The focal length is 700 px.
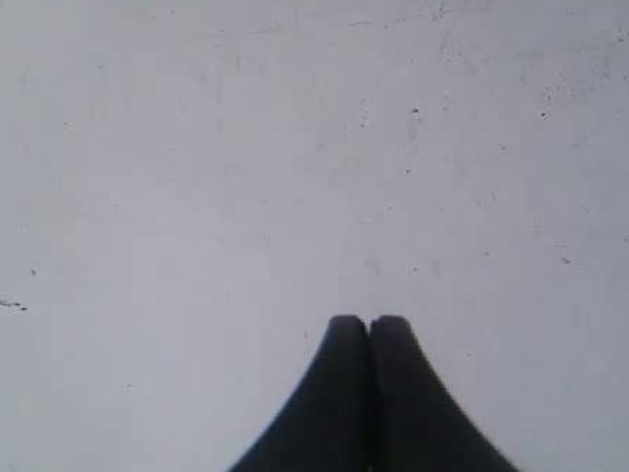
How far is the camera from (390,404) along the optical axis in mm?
89

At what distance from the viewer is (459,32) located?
0.956ft

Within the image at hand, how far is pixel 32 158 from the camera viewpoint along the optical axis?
1.039ft

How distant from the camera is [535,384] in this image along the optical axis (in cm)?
28.4

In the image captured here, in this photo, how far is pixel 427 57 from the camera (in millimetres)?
293

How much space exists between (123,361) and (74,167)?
0.283ft

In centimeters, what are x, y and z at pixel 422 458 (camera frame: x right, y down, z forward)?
(1.2, 2.4, 7.7)

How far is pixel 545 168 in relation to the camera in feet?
0.936

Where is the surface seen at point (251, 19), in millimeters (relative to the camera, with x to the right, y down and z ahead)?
(-28, -95, 304)

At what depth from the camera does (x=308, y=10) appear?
11.85 inches

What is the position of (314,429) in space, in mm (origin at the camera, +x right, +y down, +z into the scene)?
(0, 22, 83)

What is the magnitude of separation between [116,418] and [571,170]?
216 mm

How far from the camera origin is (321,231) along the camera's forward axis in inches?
11.74

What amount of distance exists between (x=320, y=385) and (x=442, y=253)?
20.5 cm

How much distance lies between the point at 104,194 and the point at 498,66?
0.178 meters

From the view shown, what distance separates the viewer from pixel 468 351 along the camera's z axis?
0.288 metres

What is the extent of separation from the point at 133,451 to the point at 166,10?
0.189 metres

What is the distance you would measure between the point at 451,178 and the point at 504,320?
6.2 cm
